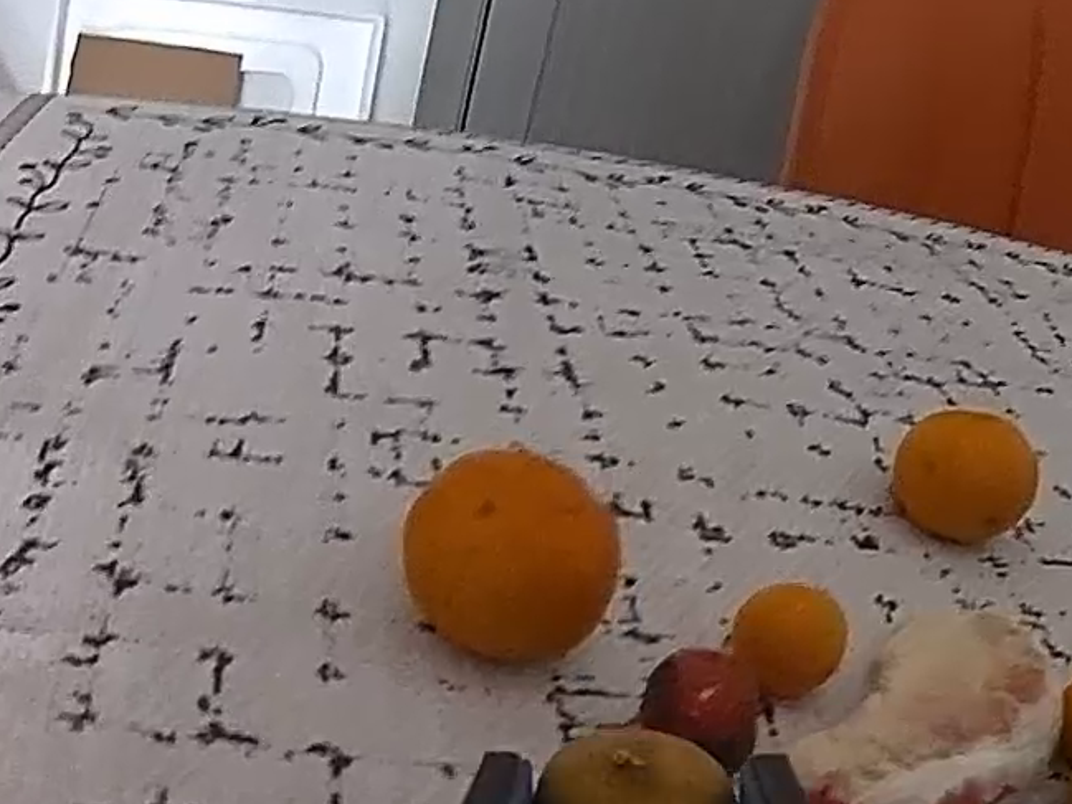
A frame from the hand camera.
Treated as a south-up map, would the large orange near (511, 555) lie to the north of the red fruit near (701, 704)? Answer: no
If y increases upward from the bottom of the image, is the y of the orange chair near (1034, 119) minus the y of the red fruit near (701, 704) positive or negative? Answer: positive
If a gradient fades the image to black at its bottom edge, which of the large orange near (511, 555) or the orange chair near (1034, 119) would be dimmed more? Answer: the large orange
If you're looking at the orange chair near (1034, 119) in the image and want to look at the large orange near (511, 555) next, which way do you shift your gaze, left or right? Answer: left
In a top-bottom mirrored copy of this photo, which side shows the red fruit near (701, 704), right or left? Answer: right
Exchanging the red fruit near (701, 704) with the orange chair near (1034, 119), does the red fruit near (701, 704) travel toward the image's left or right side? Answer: right
